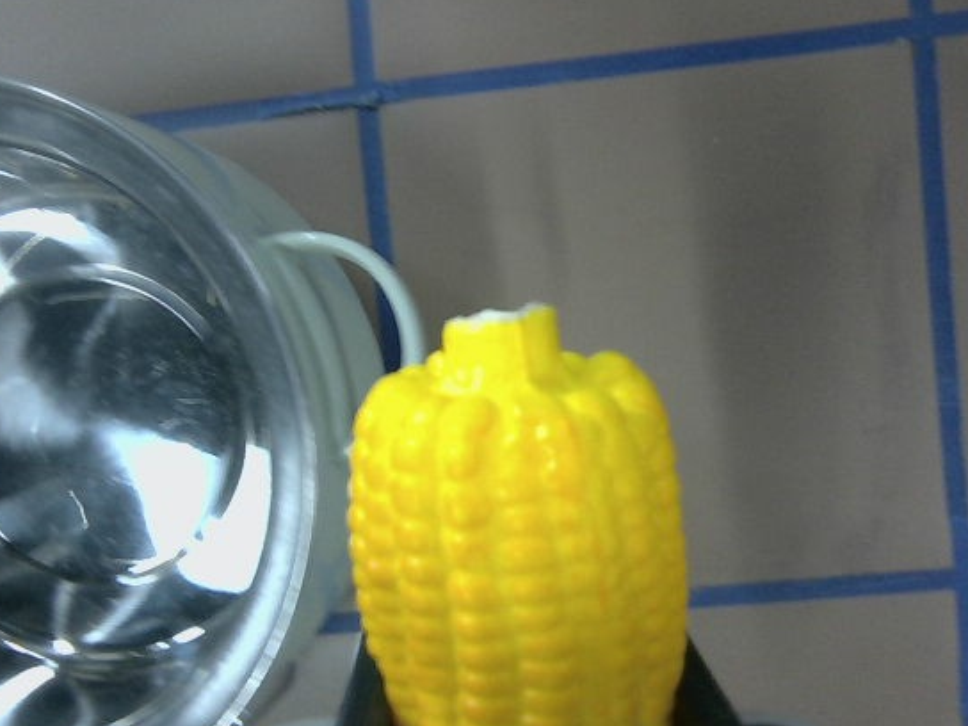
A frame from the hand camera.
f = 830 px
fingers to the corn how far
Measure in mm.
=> It measures 64 mm.
